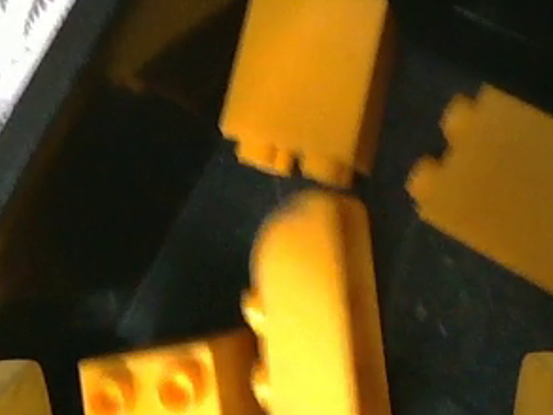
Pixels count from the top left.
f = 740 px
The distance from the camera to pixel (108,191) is 16.4 centimetres.
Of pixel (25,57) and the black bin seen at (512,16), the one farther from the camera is pixel (25,57).
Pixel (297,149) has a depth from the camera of 16.6 centimetres.
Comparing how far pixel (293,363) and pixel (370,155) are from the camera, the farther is pixel (370,155).
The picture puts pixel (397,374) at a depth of 18.8 centimetres.
